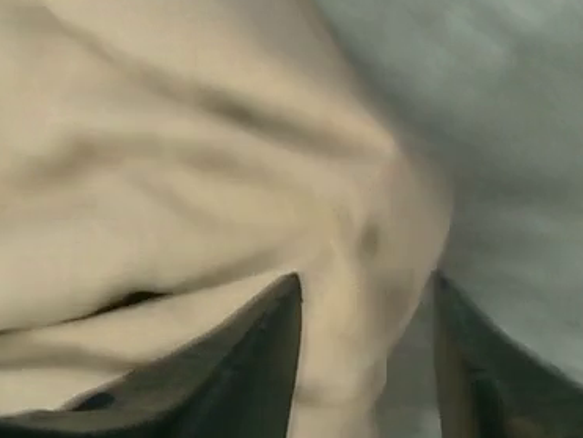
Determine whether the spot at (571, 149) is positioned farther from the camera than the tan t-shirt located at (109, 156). no
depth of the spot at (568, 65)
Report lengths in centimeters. 28.4 cm
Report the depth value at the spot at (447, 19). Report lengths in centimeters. 30.2 cm
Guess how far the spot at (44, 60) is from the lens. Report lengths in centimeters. 36.5 cm
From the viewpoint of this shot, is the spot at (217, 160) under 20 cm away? no
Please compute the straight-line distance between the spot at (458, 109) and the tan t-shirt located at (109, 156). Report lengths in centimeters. 18.9 cm
